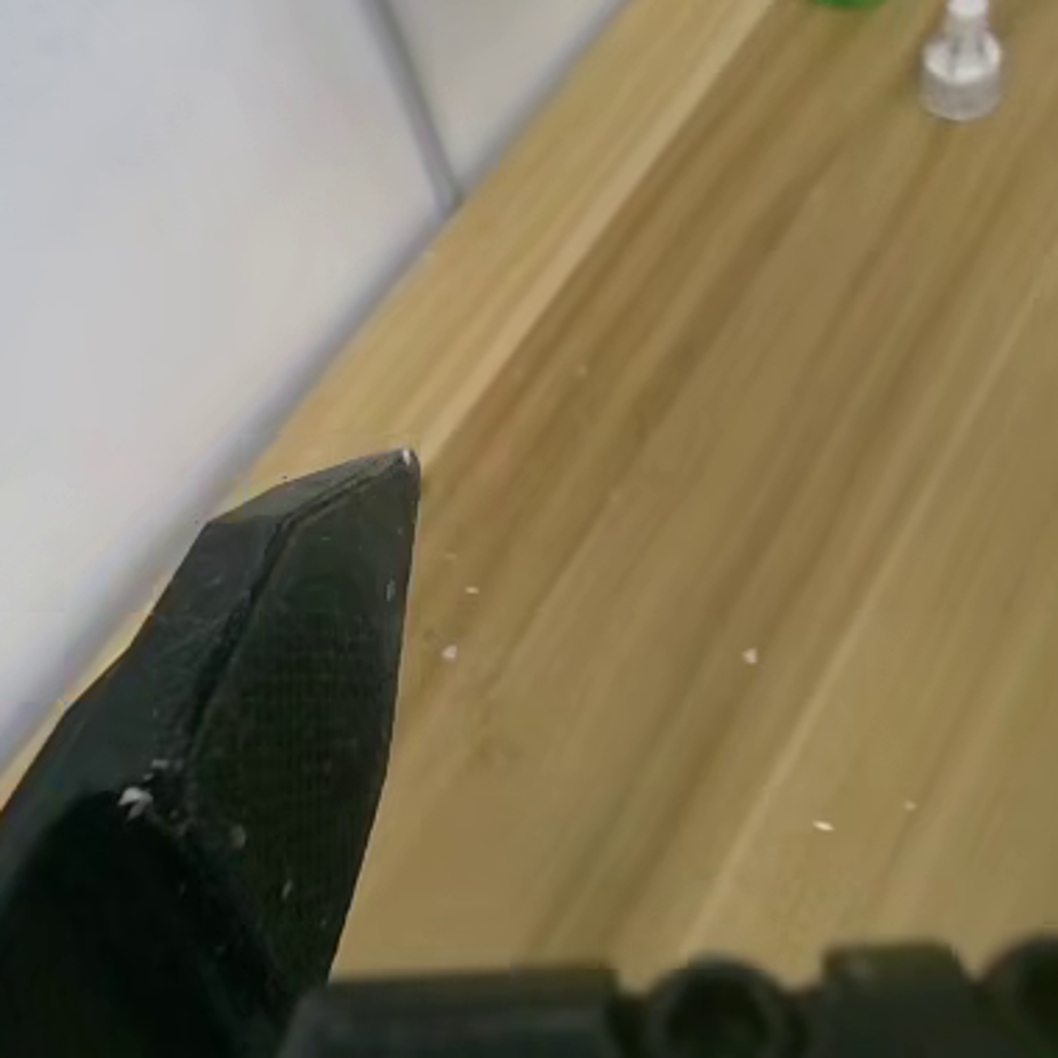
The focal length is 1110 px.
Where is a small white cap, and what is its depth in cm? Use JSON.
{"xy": [961, 57], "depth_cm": 35.1}
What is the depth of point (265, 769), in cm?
6.9
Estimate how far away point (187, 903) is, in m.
0.062
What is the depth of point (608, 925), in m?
0.254
